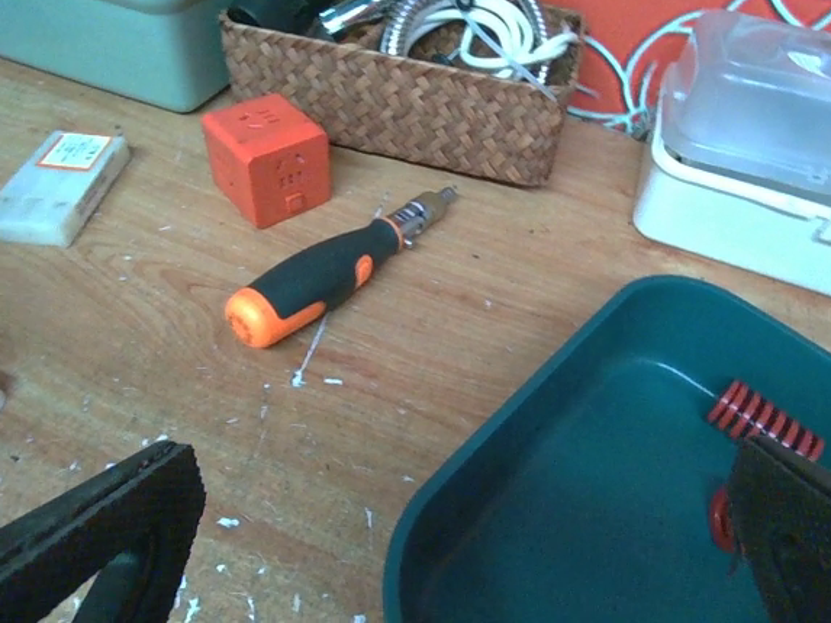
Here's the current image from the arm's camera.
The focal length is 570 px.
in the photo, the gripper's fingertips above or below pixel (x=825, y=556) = above
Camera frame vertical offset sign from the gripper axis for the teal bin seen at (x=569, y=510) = down
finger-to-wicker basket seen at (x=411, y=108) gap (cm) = 34.9
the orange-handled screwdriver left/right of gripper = left
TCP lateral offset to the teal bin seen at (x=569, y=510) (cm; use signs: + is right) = +5.0
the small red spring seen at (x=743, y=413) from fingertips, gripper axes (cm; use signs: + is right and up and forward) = [+14.7, -12.8, +16.4]
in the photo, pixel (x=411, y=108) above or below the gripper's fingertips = above
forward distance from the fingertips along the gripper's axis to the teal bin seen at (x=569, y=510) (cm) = 12.2
